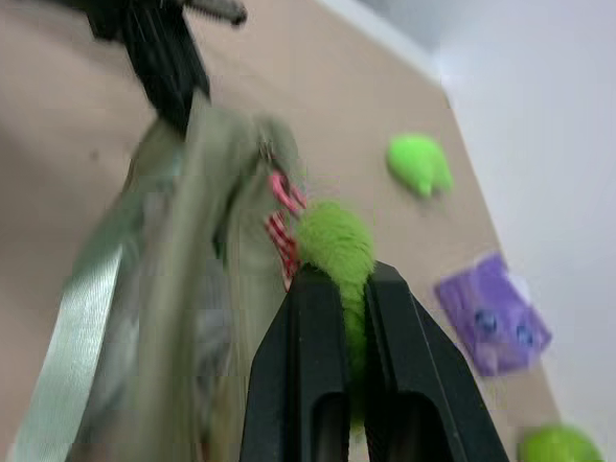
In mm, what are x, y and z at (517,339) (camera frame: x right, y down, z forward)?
(211, 110, 419)

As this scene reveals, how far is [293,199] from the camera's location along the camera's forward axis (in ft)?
0.486

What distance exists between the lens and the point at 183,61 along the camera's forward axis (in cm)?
19.0

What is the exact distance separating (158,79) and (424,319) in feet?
0.544

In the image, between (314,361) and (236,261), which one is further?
(236,261)

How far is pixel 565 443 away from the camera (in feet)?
1.302

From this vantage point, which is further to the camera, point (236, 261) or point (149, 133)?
point (149, 133)

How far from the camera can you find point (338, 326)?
0.222ft

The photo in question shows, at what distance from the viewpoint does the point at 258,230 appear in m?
0.141

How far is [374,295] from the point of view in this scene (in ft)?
0.246

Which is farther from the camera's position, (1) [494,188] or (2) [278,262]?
(1) [494,188]

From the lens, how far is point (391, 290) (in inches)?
2.99

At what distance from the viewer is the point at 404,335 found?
68 mm

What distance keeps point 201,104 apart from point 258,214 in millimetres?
52

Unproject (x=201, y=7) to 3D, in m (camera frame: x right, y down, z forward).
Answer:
(-0.058, -0.121, 0.219)

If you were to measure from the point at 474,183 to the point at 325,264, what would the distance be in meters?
0.669

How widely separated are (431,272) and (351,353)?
43.6 centimetres

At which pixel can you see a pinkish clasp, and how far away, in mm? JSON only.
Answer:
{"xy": [279, 227], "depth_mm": 130}
